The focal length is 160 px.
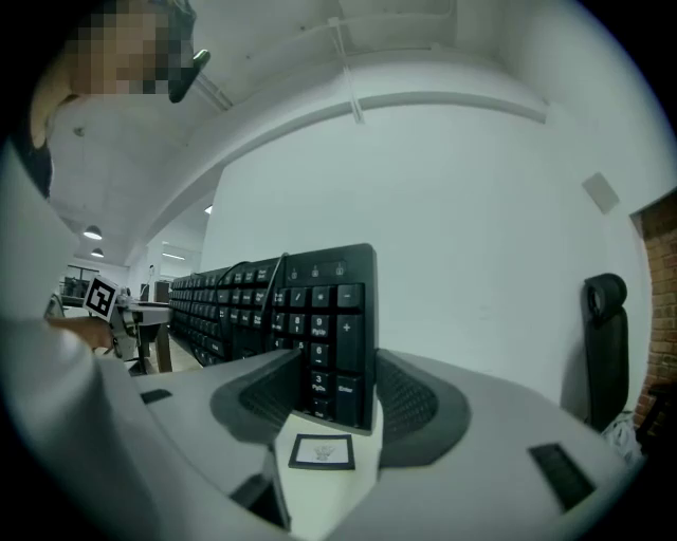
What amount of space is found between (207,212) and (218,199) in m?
2.93

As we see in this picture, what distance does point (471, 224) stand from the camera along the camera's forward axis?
45.0 centimetres

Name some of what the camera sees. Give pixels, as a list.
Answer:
- keyboard (306,306)

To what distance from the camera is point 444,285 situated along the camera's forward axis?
451 mm

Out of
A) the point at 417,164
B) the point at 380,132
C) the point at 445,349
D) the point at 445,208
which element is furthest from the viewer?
the point at 380,132

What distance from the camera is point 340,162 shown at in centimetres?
62.6

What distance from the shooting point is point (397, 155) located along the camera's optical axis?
1.837ft

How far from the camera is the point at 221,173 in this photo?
98.4 centimetres

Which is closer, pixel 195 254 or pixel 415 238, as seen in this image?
pixel 415 238

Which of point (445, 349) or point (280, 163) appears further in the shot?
point (280, 163)

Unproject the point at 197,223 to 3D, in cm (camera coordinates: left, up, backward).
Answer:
(344.5, 111.7, -297.9)

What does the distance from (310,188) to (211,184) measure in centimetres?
115.3

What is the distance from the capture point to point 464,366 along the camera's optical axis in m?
0.38

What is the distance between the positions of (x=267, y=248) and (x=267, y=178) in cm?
40.9

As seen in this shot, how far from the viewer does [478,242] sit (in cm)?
43.6

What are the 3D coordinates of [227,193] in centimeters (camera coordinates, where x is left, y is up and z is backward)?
(70.4, 47.5, -81.7)

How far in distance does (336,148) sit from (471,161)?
59.7cm

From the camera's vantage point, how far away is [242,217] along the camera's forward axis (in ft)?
2.41
